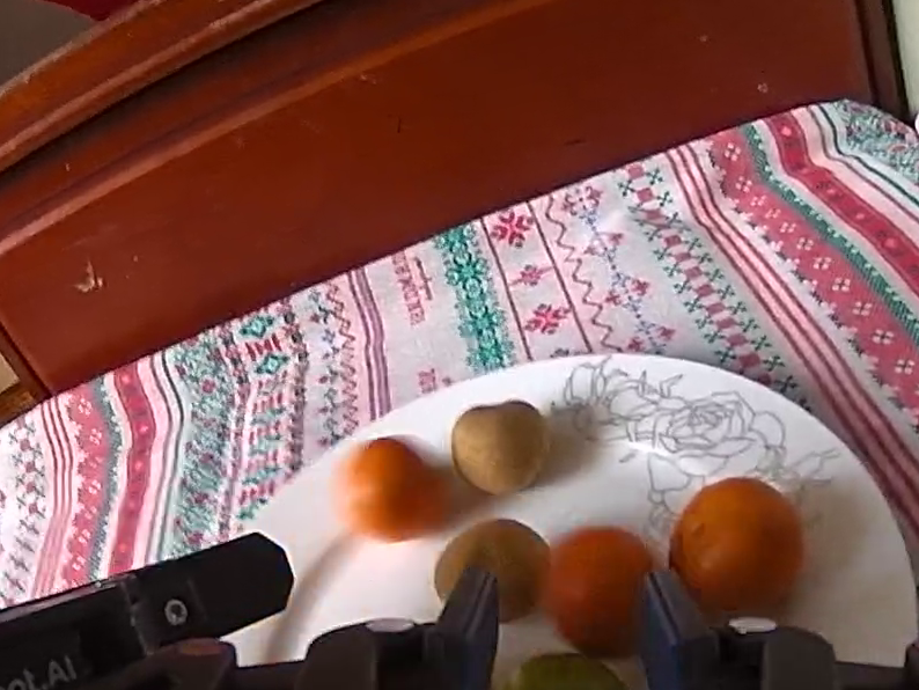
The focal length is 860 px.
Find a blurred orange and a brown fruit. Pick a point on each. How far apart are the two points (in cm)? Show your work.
Blurred orange: at (390, 490), depth ≈ 24.0 cm
Brown fruit: at (500, 449), depth ≈ 24.8 cm
Difference in the image plane ≈ 3.3 cm
Depth difference = 24.8 - 24.0 = 0.8 cm
Straight-line distance = sqrt(difference in the image plane^2 + depth difference^2) = sqrt(3.3^2 + 0.8^2) = 3.4 cm
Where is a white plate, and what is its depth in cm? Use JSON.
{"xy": [816, 441], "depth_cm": 22.3}
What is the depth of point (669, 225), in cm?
34.6
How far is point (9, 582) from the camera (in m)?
0.31
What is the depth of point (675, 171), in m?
0.36
